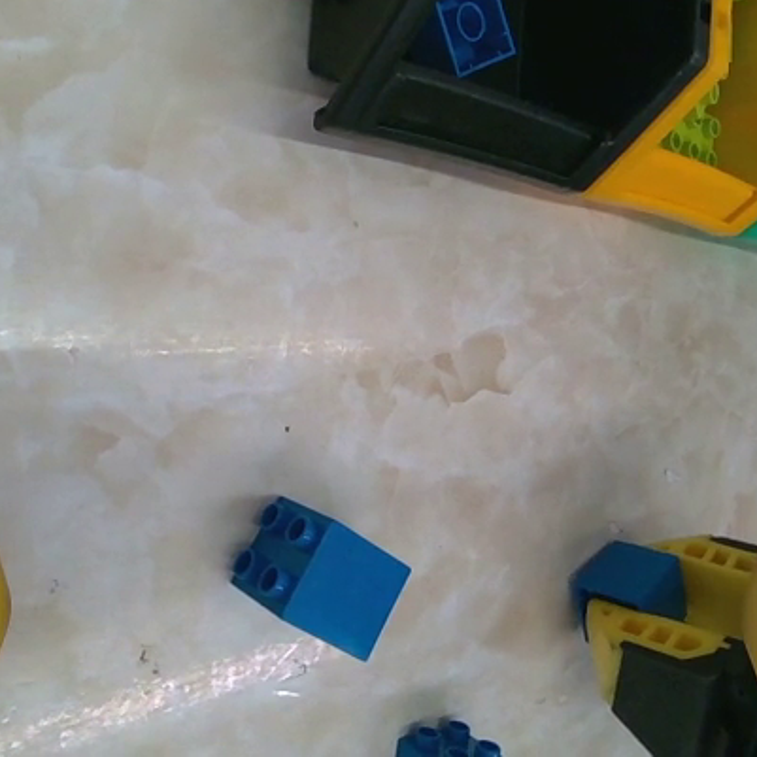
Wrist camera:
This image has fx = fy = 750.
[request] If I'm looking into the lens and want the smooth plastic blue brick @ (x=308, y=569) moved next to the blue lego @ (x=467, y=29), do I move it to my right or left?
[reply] left
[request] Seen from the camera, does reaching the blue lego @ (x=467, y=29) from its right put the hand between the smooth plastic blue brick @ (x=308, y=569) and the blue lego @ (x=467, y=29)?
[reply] no
